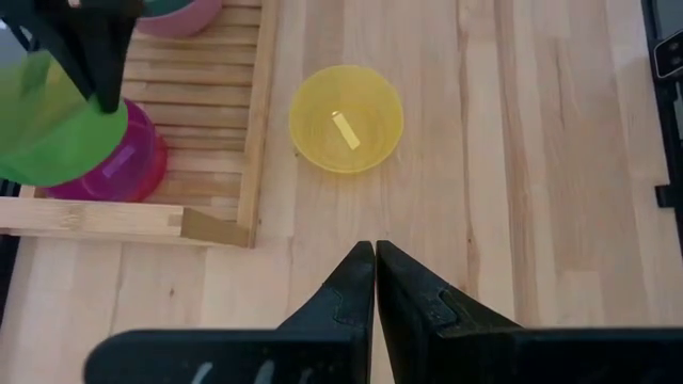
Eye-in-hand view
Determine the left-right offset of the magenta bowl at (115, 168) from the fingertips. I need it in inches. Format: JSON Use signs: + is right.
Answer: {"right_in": -9.8}
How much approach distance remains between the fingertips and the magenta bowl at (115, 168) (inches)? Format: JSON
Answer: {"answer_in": 9.7}
